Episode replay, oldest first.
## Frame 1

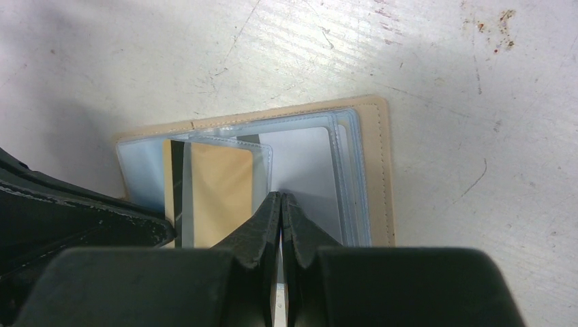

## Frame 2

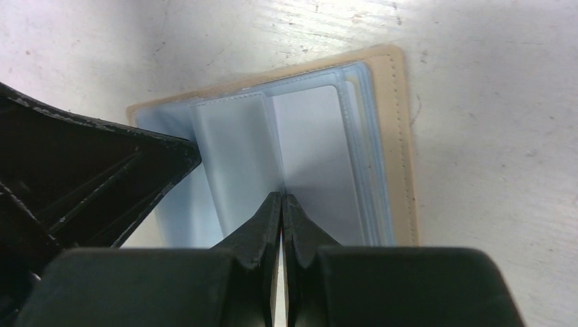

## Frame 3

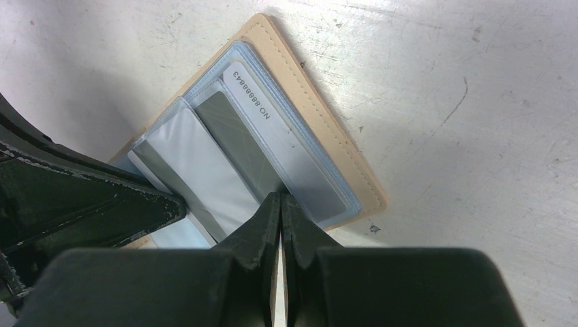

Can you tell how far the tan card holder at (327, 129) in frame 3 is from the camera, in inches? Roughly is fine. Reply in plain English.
In camera coordinates, the tan card holder at (327, 129) in frame 3 has a depth of 5 inches.

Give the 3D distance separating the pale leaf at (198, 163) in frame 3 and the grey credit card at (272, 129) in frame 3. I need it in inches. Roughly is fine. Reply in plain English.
distance from the pale leaf at (198, 163) in frame 3 to the grey credit card at (272, 129) in frame 3 is roughly 2 inches

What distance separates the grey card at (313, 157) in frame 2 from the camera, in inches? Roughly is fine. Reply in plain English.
The camera's distance to the grey card at (313, 157) in frame 2 comes out to 6 inches.

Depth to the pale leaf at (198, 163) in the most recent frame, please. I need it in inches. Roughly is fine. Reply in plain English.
The camera's distance to the pale leaf at (198, 163) in the most recent frame comes out to 6 inches.

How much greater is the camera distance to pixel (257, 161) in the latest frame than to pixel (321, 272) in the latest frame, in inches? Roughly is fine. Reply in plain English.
The depth offset of pixel (257, 161) in the latest frame relative to pixel (321, 272) in the latest frame is 5 inches.

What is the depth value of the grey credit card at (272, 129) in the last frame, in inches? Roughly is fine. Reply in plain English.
The z-distance from the camera to the grey credit card at (272, 129) in the last frame is 6 inches.

